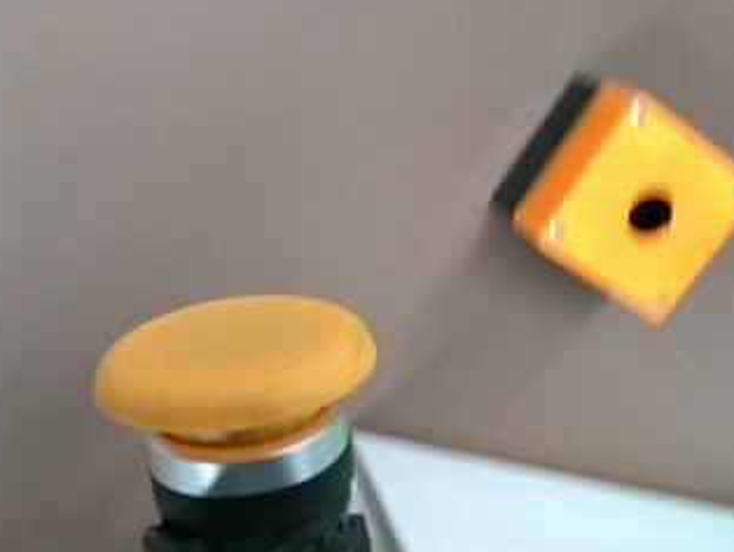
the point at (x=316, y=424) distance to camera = 0.125 meters
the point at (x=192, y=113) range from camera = 0.404 meters
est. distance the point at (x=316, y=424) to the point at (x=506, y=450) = 0.395 meters
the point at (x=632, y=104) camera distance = 0.383 meters
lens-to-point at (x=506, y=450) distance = 0.503 meters
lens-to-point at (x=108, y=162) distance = 0.403 meters
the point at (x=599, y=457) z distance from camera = 0.518 meters
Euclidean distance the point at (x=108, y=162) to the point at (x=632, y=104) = 0.226 meters
